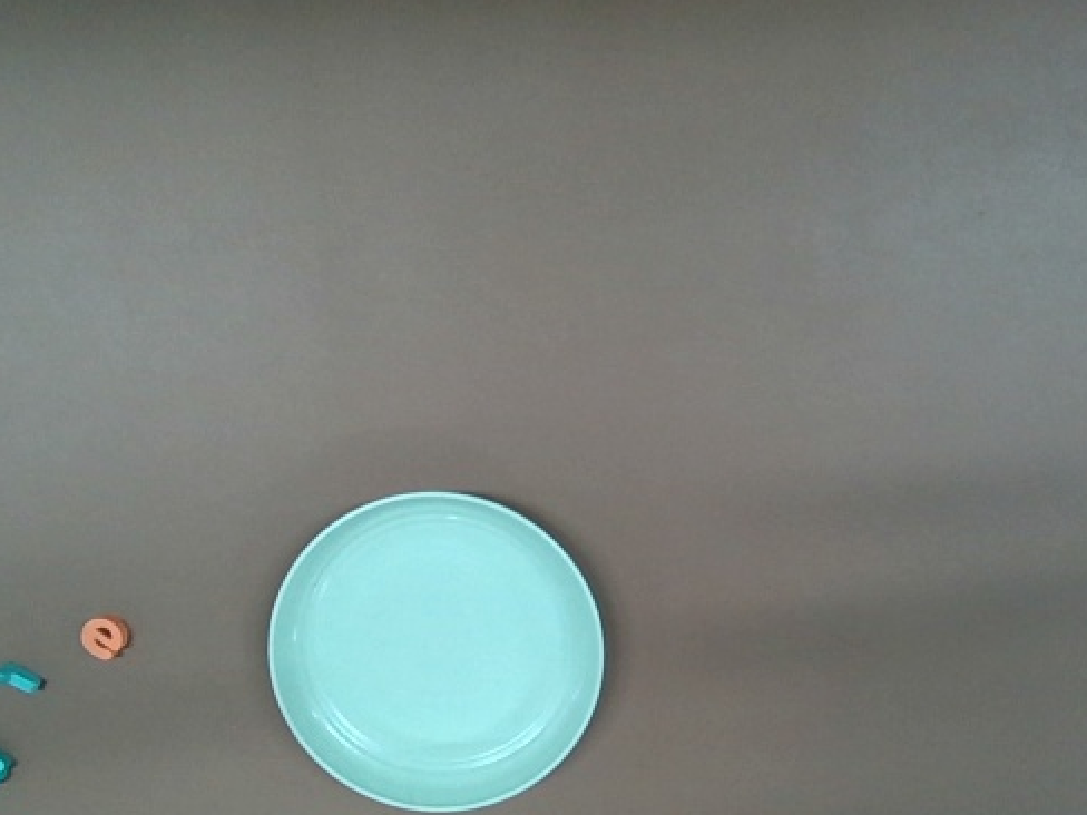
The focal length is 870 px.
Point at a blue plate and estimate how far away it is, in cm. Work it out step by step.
Location: (435, 629)
Endpoints: (270, 652), (602, 652)
Size in the image = 602 - 270 = 332 px
Real size ≈ 19.8 cm
Depth = focal length · real size / size in the image = 870 · 19.8 / 332 = 51.9 cm
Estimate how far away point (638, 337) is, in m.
0.50
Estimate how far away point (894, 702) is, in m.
0.54
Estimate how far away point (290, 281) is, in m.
0.49
